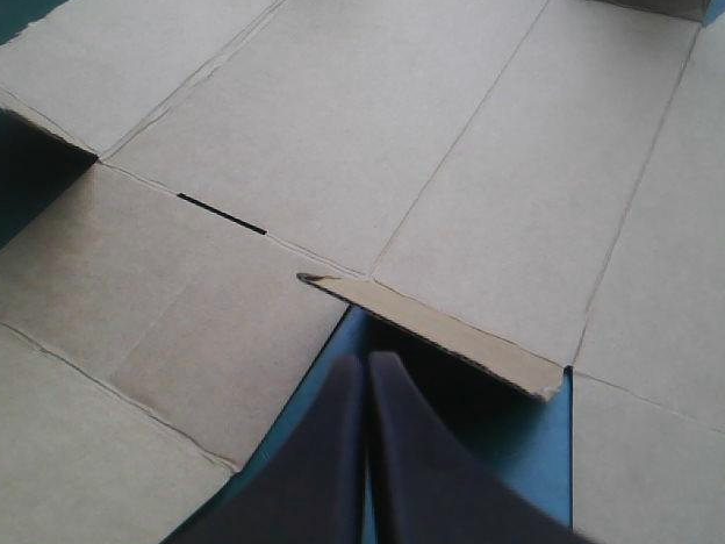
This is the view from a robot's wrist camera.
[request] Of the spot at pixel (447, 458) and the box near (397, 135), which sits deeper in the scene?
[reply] The box near (397, 135).
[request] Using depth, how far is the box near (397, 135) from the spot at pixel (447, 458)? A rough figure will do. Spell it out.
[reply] Twenty-eight centimetres.
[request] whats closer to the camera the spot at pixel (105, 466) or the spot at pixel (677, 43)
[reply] The spot at pixel (105, 466).
